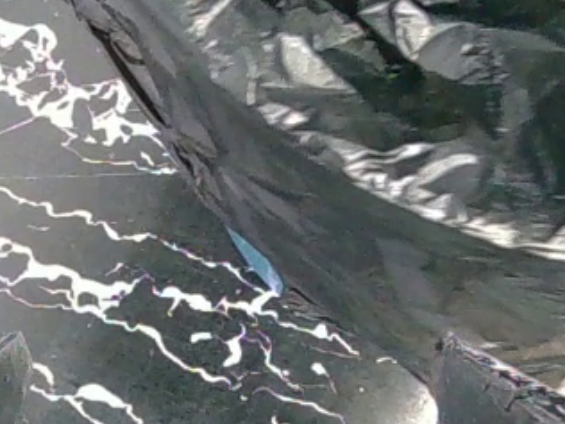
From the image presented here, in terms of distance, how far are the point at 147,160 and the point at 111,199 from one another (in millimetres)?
32

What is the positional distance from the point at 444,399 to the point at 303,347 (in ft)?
0.83

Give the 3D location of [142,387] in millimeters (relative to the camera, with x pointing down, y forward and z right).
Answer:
(97, 377, -78)

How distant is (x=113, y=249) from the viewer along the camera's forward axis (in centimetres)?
40.1

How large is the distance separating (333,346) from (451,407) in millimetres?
258

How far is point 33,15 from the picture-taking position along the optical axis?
1.464 feet

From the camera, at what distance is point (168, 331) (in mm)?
387

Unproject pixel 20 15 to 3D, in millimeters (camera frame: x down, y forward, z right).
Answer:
(-126, 446, -168)

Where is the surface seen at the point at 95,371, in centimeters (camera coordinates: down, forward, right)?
(8.9, 37.8, -10.5)

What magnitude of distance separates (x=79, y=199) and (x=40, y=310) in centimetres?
7.0

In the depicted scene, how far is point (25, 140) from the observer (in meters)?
0.42

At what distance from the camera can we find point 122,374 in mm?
379

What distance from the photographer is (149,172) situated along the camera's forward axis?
0.42 m

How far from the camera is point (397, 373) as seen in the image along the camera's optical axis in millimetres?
387

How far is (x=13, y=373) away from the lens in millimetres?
133

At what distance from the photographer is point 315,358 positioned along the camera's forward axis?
0.39m
